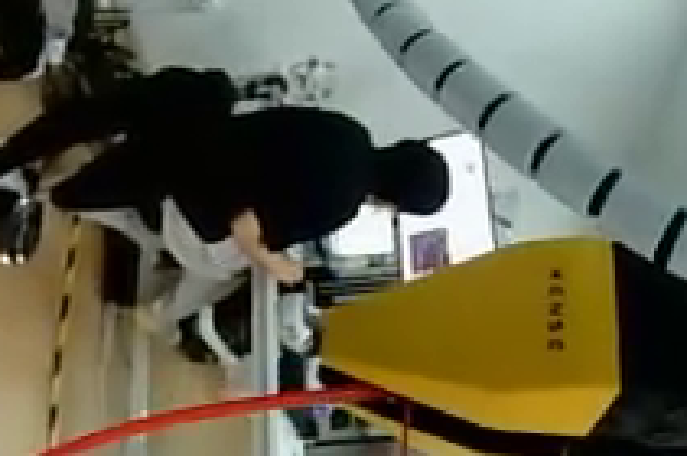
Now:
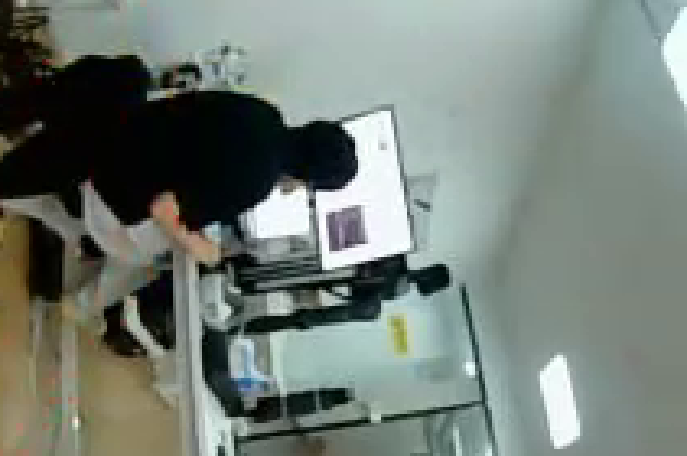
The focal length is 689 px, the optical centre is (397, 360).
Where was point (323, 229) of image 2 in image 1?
[406, 250]
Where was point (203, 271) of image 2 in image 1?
[283, 291]
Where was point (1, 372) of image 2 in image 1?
[70, 380]
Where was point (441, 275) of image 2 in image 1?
hidden
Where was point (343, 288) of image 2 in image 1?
hidden
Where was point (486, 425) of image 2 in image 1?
hidden
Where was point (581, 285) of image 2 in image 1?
hidden
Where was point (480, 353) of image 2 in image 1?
hidden
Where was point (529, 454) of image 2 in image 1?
out of view
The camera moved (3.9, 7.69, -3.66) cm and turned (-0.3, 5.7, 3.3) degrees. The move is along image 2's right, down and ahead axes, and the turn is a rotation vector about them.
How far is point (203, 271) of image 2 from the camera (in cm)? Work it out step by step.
Same point in image 1: (283, 291)
Lens distortion: too large to triangulate
Estimated depth ≈ 202.7 cm
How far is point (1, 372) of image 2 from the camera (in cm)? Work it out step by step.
Same point in image 1: (70, 380)
Lens distortion: too large to triangulate
Estimated depth ≈ 202.3 cm
